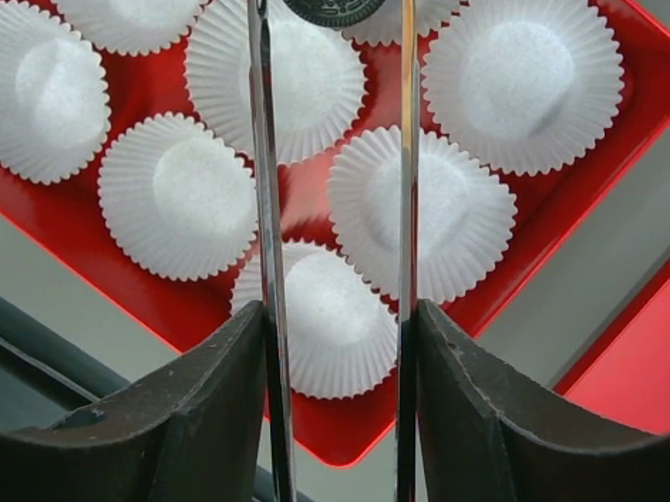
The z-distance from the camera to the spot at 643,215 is 24 cm.
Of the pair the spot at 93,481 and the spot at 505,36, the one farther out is the spot at 505,36.
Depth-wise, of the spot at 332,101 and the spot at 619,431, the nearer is the spot at 619,431.
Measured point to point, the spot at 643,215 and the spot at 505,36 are 10 cm apart.
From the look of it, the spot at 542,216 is 22 cm from the camera.
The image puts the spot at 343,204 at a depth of 23 cm.
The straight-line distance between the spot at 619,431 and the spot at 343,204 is 17 cm.
